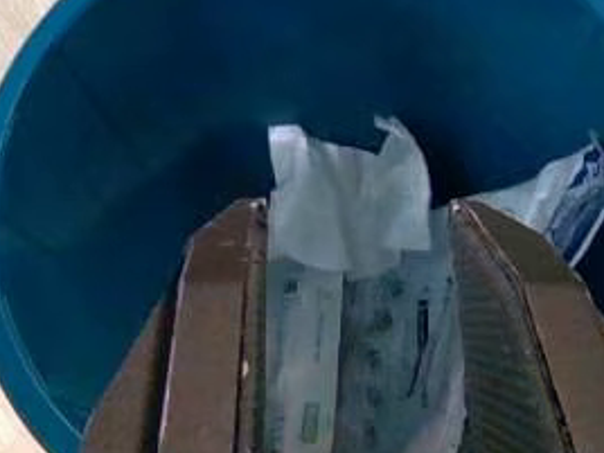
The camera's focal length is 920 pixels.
Out of pixel (296, 287) and pixel (476, 370), closest to the camera is pixel (476, 370).
The z-distance from the camera to pixel (539, 388) is 8 centimeters.
Of pixel (116, 409) and pixel (278, 226), the one sitting further away is pixel (278, 226).
